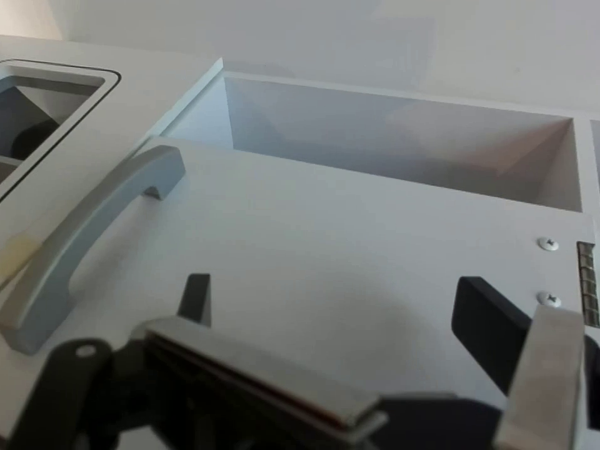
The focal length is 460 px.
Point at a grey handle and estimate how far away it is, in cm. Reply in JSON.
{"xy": [65, 262], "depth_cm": 19.6}
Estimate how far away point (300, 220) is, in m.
0.228
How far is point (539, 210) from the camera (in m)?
0.217
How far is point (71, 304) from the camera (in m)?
0.205
